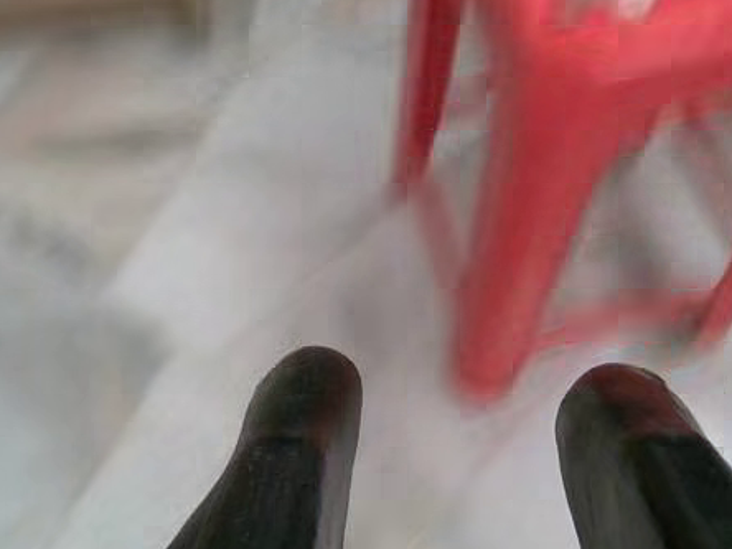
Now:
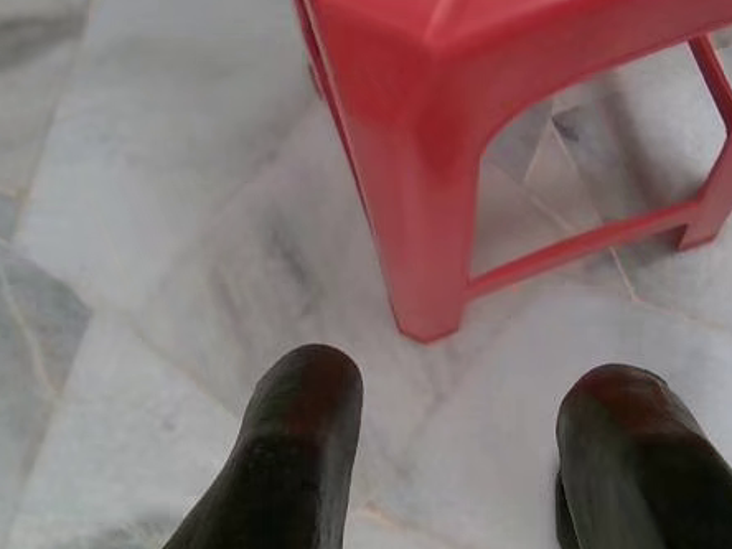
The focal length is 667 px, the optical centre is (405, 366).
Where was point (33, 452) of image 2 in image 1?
[86, 478]
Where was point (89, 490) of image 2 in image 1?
[136, 519]
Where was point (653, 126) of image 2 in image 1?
[670, 253]
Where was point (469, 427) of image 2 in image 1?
[513, 483]
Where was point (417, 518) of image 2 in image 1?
out of view
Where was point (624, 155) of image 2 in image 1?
[647, 272]
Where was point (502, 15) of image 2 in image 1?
[648, 51]
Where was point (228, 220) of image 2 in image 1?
[308, 291]
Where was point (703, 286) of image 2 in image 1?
[717, 379]
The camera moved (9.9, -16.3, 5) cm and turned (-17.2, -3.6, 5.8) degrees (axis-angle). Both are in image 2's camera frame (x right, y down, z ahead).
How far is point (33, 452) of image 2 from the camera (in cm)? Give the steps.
Match in image 1: (86, 478)
Lens distortion: small
With the camera's turn undone = (86, 478) rotated by (17.2, 3.6, -5.8) degrees = (142, 305)
Parallax in y = 305 − 452 = -147 px
Pixels from centre = 305 − 366 = -61 px
Depth = (focal length × move down − pixels from centre × move ahead) / parallax = (667 × (-16.3) − (-61) × 5) / (-147) = (-10872.1 − (-305)) / (-147) = -10567.1 / (-147) = 71.9 cm
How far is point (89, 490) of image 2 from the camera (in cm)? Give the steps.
Match in image 1: (136, 519)
Lens distortion: small
With the camera's turn undone = (136, 519) rotated by (17.2, 3.6, -5.8) degrees = (196, 338)
Parallax in y = 338 − 490 = -152 px
Pixels from centre = 338 − 366 = -28 px
Depth = (focal length × move down − pixels from centre × move ahead) / parallax = (667 × (-16.3) − (-28) × 5) / (-152) = (-10872.1 − (-140)) / (-152) = -10732.1 / (-152) = 70.6 cm
